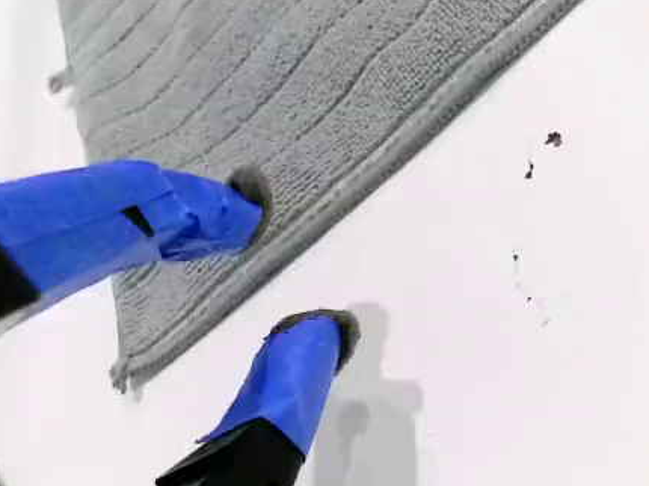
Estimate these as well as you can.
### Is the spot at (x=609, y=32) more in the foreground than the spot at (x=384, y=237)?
Yes.

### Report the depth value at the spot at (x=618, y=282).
122 mm.

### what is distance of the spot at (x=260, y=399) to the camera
108 mm.

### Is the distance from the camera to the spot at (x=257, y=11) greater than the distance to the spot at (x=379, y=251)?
Yes.

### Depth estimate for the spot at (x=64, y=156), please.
282 mm.

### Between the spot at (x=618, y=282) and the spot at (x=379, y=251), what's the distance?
57 mm.

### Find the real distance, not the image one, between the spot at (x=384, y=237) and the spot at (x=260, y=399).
64 mm.

